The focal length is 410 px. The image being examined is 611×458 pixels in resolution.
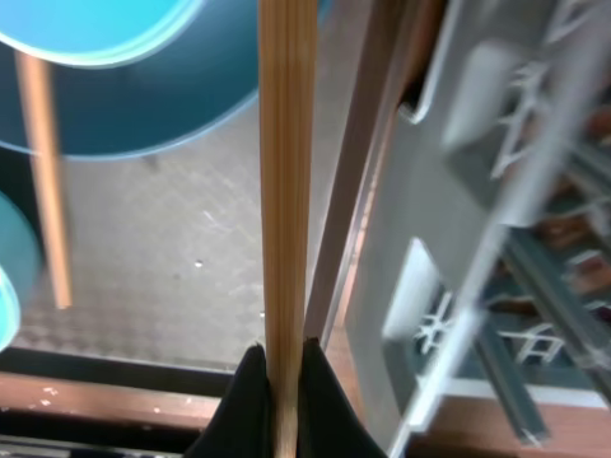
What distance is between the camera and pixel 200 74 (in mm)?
158

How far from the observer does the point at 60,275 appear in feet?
0.56

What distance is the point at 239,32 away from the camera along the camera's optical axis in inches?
6.02

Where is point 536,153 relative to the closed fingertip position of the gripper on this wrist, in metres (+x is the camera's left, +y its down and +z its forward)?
(-0.063, -0.052, 0.007)

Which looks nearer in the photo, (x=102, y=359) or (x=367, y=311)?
(x=367, y=311)

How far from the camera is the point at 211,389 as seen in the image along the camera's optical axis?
0.30m

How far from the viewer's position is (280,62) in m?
0.06

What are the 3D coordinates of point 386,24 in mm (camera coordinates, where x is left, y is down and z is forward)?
(-33, -85, 173)

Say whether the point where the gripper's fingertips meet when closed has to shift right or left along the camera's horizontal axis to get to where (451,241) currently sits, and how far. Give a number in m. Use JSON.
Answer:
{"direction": "right", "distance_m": 0.054}

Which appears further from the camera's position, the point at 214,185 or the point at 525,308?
the point at 525,308

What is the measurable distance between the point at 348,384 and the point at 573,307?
0.577ft

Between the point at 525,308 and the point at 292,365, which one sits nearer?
the point at 292,365

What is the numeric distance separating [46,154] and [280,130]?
0.397ft

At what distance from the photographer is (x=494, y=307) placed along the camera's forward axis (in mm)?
256

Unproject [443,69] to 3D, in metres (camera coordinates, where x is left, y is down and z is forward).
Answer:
(-0.048, -0.056, 0.147)

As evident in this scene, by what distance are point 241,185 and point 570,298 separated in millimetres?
153

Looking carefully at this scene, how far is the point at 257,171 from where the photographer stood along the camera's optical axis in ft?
0.69

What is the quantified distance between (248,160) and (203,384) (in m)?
0.18

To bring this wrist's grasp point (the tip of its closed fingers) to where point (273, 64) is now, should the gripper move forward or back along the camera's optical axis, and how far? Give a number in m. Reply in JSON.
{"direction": "back", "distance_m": 0.033}

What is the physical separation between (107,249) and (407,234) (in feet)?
0.56

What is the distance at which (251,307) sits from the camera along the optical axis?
26.1 centimetres

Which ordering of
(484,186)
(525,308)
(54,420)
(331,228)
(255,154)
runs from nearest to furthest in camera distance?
(484,186) < (255,154) < (331,228) < (525,308) < (54,420)

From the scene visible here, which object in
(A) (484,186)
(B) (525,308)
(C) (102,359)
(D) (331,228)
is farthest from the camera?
(C) (102,359)

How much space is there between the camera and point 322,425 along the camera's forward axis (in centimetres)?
6.3

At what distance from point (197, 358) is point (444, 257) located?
0.21 meters

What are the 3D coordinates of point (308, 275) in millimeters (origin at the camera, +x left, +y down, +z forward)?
(-1, 27, 245)

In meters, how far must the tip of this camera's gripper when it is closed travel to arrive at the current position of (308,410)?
0.03
